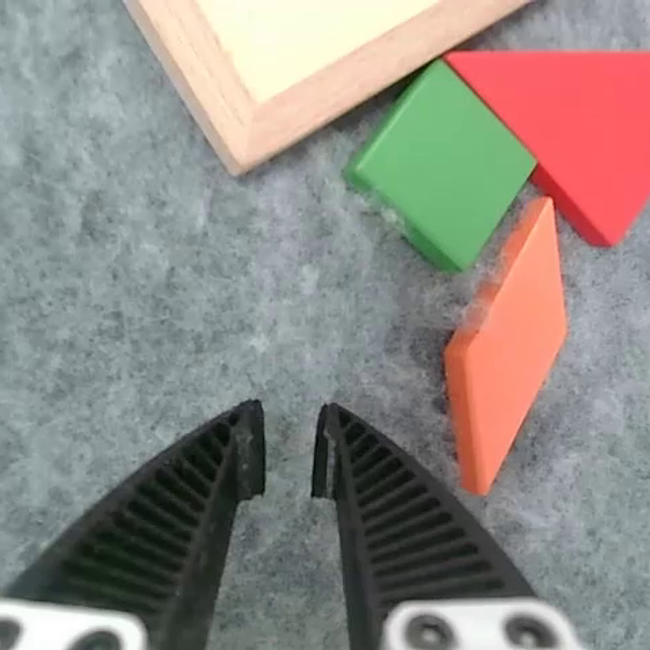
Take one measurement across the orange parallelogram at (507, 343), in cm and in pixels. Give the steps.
Physical size ≈ 2.5 cm
Endpoints: (462, 320), (551, 366)
Size in pixels = √((551 − 462)² + (366 − 320)²) = 100 px
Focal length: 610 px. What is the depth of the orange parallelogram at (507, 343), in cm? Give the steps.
Distance = focal length × physical size / size in pixels = 610 × 2.5 / 100 = 15.2 cm
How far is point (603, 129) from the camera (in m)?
0.151
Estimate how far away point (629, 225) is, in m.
0.156
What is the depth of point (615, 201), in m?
0.154
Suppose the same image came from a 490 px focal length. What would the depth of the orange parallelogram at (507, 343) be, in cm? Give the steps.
Distance = focal length × physical size / size in pixels = 490 × 2.5 / 100 = 12.2 cm
